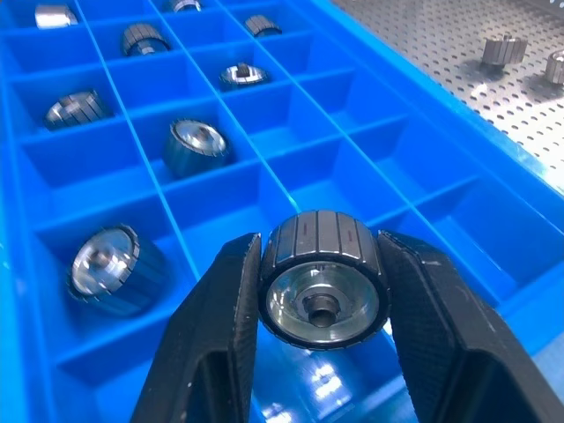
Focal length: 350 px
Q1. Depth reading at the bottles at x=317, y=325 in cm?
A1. I can't find the bottles in this picture.

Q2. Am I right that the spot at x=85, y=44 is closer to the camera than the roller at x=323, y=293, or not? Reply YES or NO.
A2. NO

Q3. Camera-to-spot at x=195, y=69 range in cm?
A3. 21.8 centimetres

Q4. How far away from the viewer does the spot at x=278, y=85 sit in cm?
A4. 21.4 centimetres

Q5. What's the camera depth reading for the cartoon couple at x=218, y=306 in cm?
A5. I can't see the cartoon couple here.

